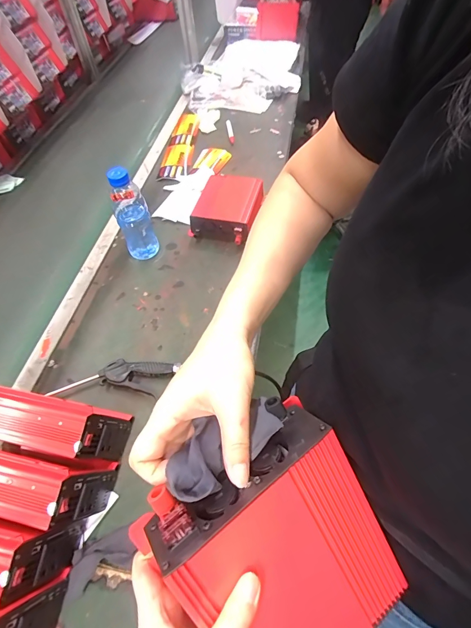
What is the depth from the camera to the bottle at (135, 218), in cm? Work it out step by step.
Edge pixels: (116, 166), (147, 260)
True span across the line of sight ≈ 21.5 cm
Span in the image = √((147 − 116)² + (260 − 166)²) = 99 px
Focal length ≈ 340 px
Depth = focal length × true span / span in the image = 340 × 21.5 / 99 = 73.8 cm
